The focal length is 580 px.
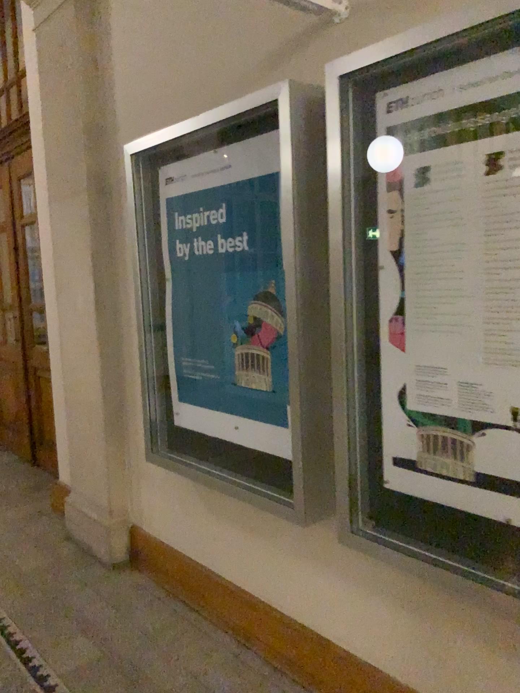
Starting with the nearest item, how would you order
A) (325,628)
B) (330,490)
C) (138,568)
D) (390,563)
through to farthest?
(390,563), (330,490), (325,628), (138,568)

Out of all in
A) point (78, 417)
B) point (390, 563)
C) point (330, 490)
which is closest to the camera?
point (390, 563)

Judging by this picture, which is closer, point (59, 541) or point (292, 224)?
point (292, 224)

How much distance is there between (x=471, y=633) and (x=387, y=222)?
4.07 ft

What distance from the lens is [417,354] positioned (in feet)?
5.50

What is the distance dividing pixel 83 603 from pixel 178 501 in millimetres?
666

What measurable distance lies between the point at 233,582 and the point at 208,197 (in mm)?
1694

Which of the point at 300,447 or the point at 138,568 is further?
the point at 138,568

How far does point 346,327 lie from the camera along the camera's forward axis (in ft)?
5.97

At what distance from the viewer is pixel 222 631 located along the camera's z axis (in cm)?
260

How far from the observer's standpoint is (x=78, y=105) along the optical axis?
3180 mm

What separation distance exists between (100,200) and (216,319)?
1262mm

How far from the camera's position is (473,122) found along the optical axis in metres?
1.47

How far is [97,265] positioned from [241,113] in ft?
5.12

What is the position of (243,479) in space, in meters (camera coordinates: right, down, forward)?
(-0.06, 0.56, 2.30)

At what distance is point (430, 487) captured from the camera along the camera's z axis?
168cm

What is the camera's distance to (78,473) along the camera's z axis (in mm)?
3598

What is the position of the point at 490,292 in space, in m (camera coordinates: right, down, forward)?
(0.60, -0.12, 1.49)

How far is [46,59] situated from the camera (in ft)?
10.7

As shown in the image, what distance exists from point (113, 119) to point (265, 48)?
1.20 meters

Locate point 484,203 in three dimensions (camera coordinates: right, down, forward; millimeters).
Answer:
(575, -346, 1471)

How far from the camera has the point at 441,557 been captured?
5.22 ft

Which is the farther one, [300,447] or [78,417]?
[78,417]
